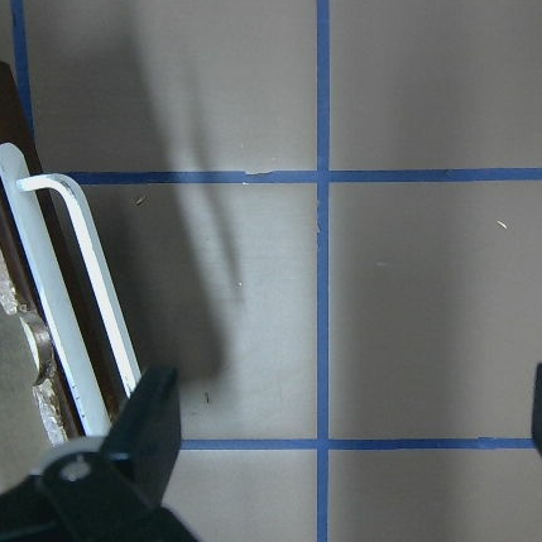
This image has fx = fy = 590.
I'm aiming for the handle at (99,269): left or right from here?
Left, judging by the image.

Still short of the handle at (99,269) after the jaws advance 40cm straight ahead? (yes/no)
No.

